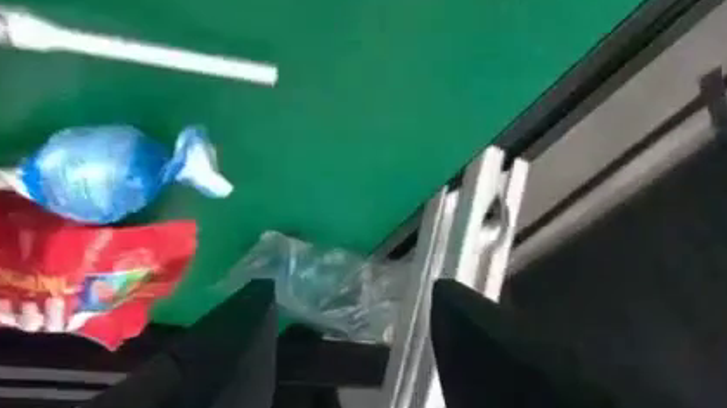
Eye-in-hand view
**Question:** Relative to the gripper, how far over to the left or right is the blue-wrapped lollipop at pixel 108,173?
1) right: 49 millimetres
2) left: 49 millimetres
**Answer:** 2

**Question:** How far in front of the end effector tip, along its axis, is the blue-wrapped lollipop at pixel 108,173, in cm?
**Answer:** 0.7 centimetres

